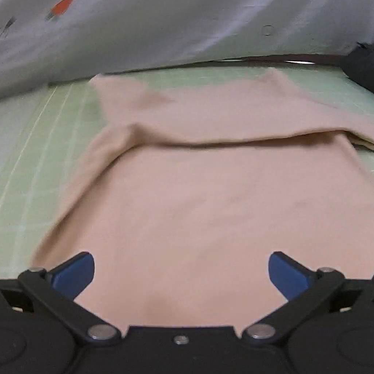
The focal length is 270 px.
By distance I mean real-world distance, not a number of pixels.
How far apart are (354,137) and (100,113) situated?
36.2 cm

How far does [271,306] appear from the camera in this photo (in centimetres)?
16.1

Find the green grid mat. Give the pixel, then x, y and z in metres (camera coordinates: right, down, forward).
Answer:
(37, 170), at (-0.171, -0.018, 0.279)

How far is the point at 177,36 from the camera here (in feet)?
1.62

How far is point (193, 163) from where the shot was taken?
27.8cm

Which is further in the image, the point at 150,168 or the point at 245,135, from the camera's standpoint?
the point at 245,135

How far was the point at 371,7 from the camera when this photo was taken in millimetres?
469

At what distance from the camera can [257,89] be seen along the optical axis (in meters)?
0.44

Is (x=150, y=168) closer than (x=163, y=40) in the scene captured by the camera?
Yes

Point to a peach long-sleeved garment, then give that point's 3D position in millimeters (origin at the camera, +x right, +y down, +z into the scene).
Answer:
(232, 197), at (40, 9, 241)

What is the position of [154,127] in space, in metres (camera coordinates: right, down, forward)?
(-0.036, -0.066, 0.297)

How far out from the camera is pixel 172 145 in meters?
0.30

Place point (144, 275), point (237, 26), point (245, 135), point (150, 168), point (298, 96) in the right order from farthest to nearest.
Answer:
point (237, 26)
point (298, 96)
point (245, 135)
point (150, 168)
point (144, 275)

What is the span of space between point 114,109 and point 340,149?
292 millimetres

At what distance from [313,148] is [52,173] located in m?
0.30

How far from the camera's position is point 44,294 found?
0.07m

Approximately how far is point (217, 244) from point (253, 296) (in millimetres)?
50

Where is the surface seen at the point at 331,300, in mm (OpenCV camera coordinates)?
(45, 35, 72)

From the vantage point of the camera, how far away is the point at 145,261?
0.19 m
